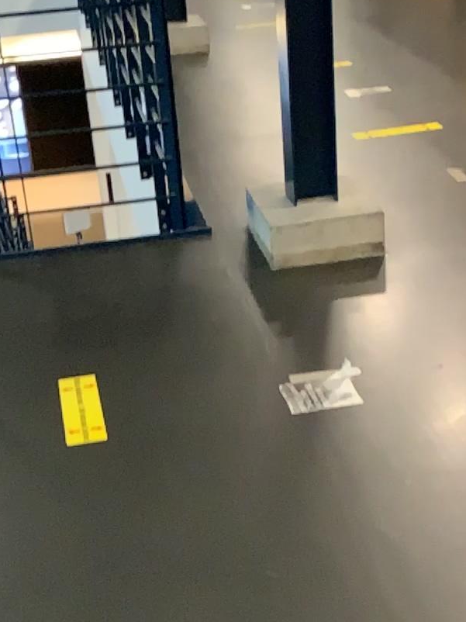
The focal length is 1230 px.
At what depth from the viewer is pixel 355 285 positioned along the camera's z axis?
3.86 meters

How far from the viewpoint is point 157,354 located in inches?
136

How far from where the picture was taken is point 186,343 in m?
3.52

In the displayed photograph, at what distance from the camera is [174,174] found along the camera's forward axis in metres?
4.51

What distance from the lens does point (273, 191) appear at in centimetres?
465

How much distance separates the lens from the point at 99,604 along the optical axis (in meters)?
2.36

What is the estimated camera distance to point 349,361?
10.9 ft

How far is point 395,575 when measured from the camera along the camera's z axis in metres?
2.37
